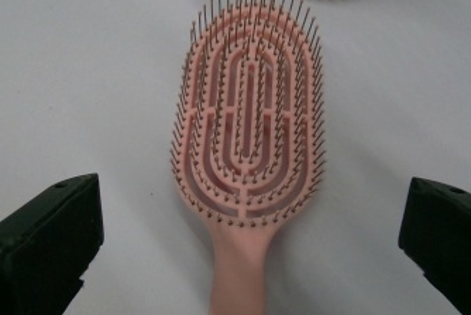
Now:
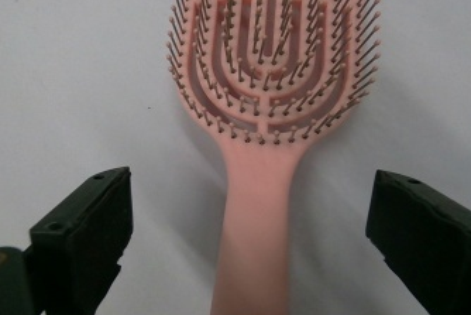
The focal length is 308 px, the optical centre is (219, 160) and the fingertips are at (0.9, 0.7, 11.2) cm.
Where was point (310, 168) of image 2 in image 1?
[281, 246]
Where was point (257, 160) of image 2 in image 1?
[238, 239]
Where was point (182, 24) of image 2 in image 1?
[180, 130]
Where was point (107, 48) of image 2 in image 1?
[120, 148]
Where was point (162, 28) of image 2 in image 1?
[166, 139]
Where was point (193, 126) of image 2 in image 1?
[188, 212]
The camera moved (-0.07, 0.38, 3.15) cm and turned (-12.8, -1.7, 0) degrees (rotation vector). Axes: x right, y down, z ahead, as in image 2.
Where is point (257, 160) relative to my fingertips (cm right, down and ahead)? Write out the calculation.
Match in image 1: (238, 239)
Lens distortion: small
Without the rotation = (238, 239) rotated by (12.8, 1.7, 0) degrees = (246, 169)
Disparity in x = 246 - 257 = -11 px
Pixels from centre = 246 - 219 = 27 px
Depth = (focal length * move right - pixels from centre * move ahead) / disparity = (308 * (-0.07) - 27 * 3.15) / (-11) = (-21.56 - 85.05) / (-11) = -106.61 / (-11) = 9.7 cm
Right of the camera = (x - centre x) * depth / focal length = (257 - 219) * 9.7 / 308 = 1.2 cm
Down from the camera = (y - centre y) * depth / focal length = (160 - 160) * 9.7 / 308 = 0.0 cm
Offset = (right, down, depth) - fingertips = (1.2, 0.0, 9.7) - (0.9, 0.7, 11.2) = (0.3, -0.7, -1.5) cm
Would the fingertips close on that exact spot? maybe
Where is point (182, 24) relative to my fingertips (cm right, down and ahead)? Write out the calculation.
Match in image 1: (180, 130)
Lens distortion: small
Without the rotation = (180, 130) rotated by (12.8, 1.7, 0) degrees = (188, 58)
Disparity in y = 58 - 24 = 34 px
Pixels from centre = 58 - 160 = -102 px
Depth = (focal length * move down - pixels from centre * move ahead) / disparity = (308 * 0.38 - (-102) * 3.15) / 34 = (117.04 - (-321.3)) / 34 = 438.34 / 34 = 12.9 cm
Right of the camera = (x - centre x) * depth / focal length = (182 - 219) * 12.9 / 308 = -1.5 cm
Down from the camera = (y - centre y) * depth / focal length = (24 - 160) * 12.9 / 308 = -5.7 cm
Offset = (right, down, depth) - fingertips = (-1.5, -5.7, 12.9) - (0.9, 0.7, 11.2) = (-2.4, -6.4, 1.7) cm
Would the fingertips close on that exact spot? no
